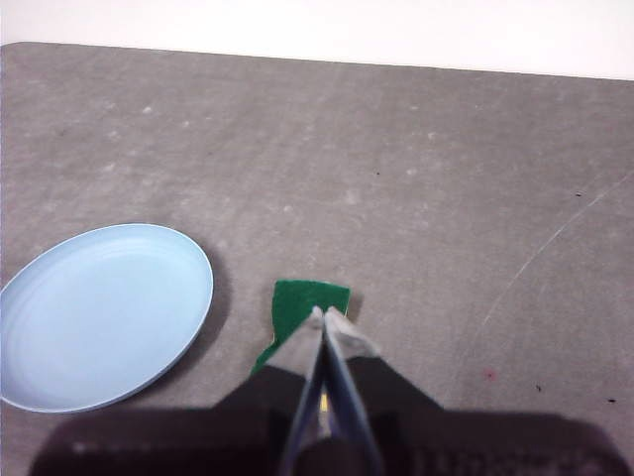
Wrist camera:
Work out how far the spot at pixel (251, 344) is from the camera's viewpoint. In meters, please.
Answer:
approx. 0.388 meters
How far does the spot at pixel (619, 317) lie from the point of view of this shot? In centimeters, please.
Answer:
approx. 39.1 centimeters
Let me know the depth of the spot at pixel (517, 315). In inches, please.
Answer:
approx. 15.6 inches
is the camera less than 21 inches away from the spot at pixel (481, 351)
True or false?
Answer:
true
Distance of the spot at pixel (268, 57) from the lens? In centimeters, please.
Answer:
approx. 78.6 centimeters
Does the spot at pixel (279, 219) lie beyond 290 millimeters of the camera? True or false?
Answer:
true
